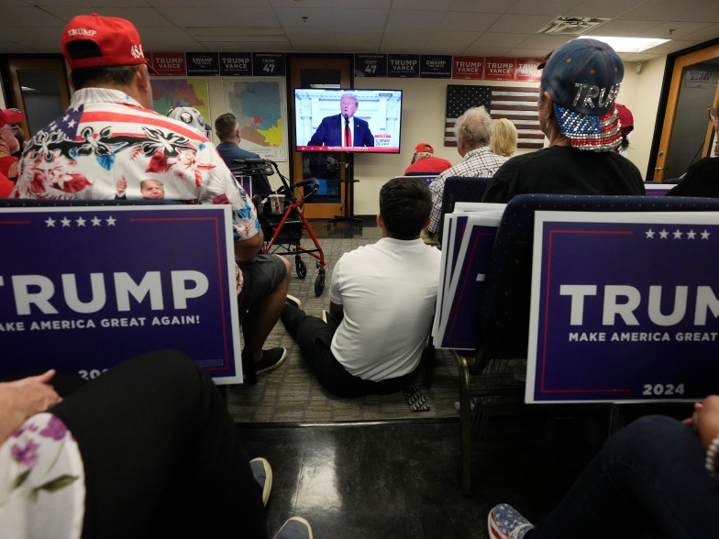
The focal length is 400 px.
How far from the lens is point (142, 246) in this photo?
0.90 meters

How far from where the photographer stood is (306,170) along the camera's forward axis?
6167 mm

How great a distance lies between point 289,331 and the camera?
2.06 metres

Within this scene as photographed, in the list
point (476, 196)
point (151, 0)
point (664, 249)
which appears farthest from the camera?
point (151, 0)

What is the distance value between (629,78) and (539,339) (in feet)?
23.4

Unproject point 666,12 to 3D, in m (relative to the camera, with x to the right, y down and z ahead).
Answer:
(3.11, -2.61, 3.95)

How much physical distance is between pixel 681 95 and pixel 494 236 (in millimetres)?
6312

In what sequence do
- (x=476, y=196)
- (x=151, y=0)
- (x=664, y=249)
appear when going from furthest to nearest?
(x=151, y=0) → (x=476, y=196) → (x=664, y=249)

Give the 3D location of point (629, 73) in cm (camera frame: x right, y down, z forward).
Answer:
(420, -304, 606)

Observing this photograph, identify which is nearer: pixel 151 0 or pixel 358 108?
pixel 151 0

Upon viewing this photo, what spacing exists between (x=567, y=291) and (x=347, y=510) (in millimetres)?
808

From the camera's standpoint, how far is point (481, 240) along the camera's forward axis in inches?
40.2

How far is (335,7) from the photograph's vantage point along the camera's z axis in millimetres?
4019

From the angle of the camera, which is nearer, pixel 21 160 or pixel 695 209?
pixel 695 209

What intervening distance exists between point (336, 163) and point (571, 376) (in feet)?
18.0

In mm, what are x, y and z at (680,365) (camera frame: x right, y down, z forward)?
(772, 231, 935)

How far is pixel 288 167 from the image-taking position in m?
6.18

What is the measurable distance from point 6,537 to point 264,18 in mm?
4992

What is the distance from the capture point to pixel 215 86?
5.87m

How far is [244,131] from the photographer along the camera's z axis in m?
6.00

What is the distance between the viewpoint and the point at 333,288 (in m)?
1.56

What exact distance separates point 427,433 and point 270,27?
16.0 ft
